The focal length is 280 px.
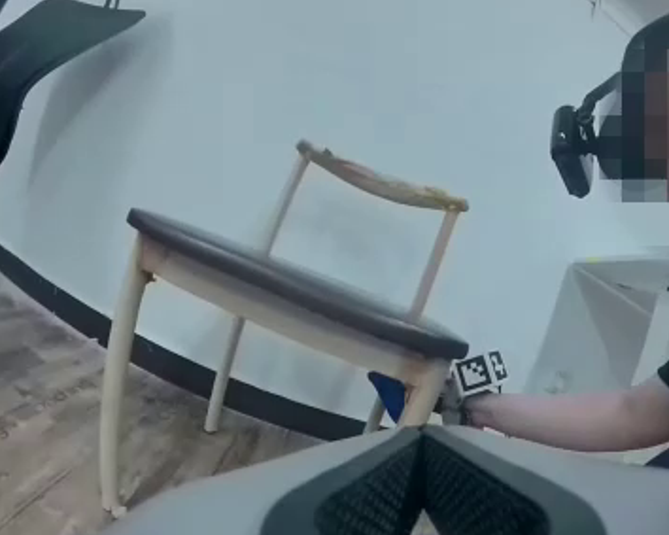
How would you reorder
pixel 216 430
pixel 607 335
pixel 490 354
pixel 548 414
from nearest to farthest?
pixel 548 414, pixel 490 354, pixel 216 430, pixel 607 335

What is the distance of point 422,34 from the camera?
0.782 meters

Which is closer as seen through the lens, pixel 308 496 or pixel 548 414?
pixel 308 496

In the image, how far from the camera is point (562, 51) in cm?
77.0

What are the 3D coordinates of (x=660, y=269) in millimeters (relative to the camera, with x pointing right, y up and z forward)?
(783, 15, 411)

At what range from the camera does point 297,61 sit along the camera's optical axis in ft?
2.588

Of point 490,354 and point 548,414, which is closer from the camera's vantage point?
point 548,414

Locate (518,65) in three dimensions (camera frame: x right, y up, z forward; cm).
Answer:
(60.5, 75.4, 76.8)

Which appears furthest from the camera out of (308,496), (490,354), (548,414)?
(490,354)

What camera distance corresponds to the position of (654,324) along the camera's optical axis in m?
0.414

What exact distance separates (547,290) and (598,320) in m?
0.282

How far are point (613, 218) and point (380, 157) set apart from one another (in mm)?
895

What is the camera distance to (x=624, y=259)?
510 millimetres

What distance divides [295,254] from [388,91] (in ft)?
1.789

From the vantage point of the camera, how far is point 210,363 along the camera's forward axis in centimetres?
74.3

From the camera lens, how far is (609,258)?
0.570 meters

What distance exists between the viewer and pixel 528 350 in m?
0.725

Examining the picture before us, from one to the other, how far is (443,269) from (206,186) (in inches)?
27.03

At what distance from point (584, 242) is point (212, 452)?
1.230 metres

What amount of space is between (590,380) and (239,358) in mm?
1178

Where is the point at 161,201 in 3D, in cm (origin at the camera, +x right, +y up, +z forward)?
(-48.8, 18.6, 77.9)

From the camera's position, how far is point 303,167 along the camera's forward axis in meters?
0.630
